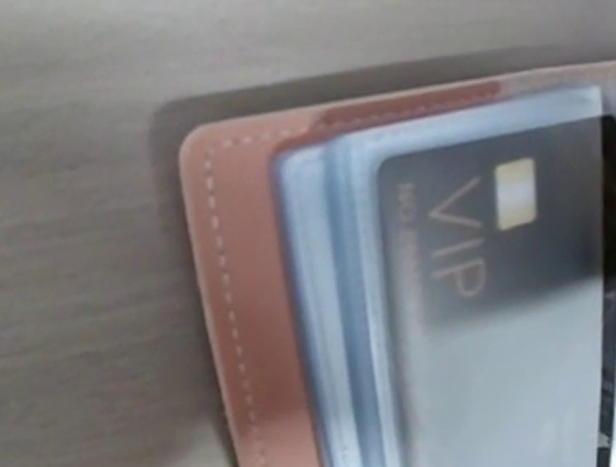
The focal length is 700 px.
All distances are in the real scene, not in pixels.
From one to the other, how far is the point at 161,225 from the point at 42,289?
0.80 inches

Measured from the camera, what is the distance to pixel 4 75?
8.7 centimetres

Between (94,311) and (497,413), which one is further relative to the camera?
(497,413)

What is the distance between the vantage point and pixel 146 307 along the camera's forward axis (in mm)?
102

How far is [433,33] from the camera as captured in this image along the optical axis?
0.384ft

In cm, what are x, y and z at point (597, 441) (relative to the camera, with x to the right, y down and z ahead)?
(6.1, 4.6, 13.6)

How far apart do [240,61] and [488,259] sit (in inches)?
2.04

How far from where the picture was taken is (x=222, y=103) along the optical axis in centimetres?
10.2

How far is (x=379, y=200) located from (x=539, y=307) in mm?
41

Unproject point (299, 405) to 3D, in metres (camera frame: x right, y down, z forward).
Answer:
(-0.002, 0.028, 0.111)

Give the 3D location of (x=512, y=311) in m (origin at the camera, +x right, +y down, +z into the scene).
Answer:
(0.036, 0.014, 0.119)

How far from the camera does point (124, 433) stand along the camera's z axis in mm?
104

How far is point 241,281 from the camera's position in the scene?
105 millimetres

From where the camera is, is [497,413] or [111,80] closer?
[111,80]

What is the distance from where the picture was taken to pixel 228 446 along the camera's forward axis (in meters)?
0.11

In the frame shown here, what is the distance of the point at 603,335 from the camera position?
0.430 ft

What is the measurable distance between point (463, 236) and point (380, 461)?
0.134 feet

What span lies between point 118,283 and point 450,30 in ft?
0.23

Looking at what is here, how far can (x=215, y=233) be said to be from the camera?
0.338ft

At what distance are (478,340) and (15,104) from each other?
8.3 cm
